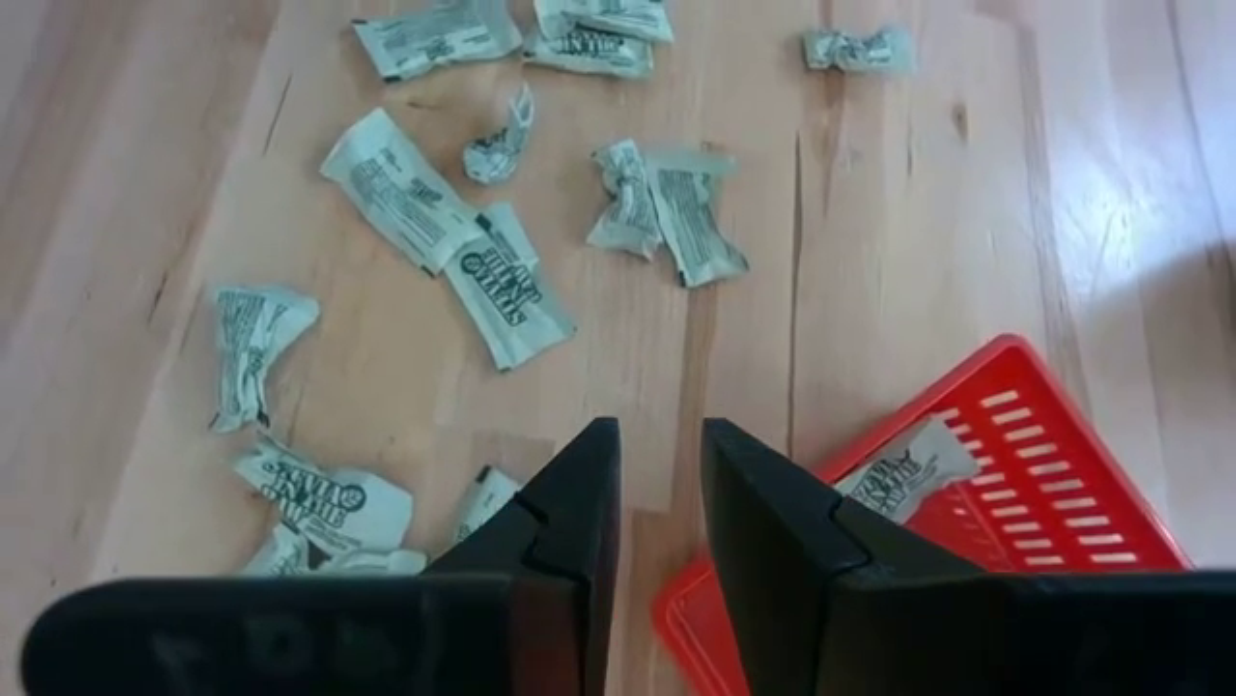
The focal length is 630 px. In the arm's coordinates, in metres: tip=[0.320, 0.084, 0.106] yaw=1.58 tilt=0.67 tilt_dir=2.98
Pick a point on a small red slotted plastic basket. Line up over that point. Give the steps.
Small red slotted plastic basket: at (1049, 515)
Spot straight below the gripper: (600, 495)
Error right in the image: about 0.157 m
Error up in the image: about -0.007 m
Image right, in the arm's axes = (cos(yaw), sin(yaw)) = (cos(1.58), sin(1.58)) = (-0.009, 1.000)
Image up, in the arm's axes = (-sin(yaw), cos(yaw)) = (-1.000, -0.009)
Move = error right * image right + error up * image up = 0.157 * (-0.009, 1.000) + (-0.007) * (-1.000, -0.009) = (0.006, 0.157) m
Goal = tip + move = (0.320, 0.084) + (0.006, 0.157) = (0.326, 0.241) m
Distance to move = sqrt(0.006^2 + 0.157^2) = 0.157 m
Lined up already (within 0.02 m)? 0.157 >= 0.02, so no
